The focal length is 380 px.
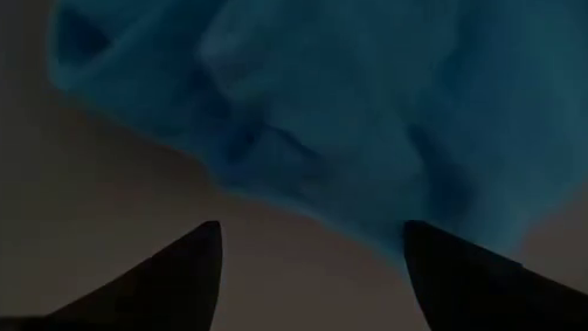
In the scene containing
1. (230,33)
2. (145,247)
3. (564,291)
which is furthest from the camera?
(145,247)

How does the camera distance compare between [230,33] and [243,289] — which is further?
[243,289]

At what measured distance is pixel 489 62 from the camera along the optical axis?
122 millimetres

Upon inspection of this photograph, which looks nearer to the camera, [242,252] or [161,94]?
[161,94]

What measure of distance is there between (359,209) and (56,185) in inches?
3.95

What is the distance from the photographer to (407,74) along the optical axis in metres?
0.117

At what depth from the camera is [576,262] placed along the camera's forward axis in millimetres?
204

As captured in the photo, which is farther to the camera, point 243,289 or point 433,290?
point 243,289

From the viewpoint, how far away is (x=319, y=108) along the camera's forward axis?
11.1cm

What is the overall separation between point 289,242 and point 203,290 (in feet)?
0.226

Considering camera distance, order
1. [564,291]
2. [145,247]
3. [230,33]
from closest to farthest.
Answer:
[564,291] → [230,33] → [145,247]

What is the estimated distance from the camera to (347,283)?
6.80 inches

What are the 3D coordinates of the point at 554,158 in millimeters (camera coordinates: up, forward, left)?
(3, 140, -96)

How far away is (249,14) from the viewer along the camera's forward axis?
0.326ft

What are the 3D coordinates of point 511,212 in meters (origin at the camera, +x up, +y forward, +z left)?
(-0.017, 0.139, -0.079)

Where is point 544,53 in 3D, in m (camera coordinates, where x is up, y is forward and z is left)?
(0.037, 0.125, -0.081)

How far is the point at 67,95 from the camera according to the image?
0.109m

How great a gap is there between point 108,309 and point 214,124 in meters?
0.064

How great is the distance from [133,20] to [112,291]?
0.072 m

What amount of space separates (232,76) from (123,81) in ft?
0.101

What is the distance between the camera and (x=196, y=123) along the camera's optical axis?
4.34 inches

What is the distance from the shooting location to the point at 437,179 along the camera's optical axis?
5.16 inches

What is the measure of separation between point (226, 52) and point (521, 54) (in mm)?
94
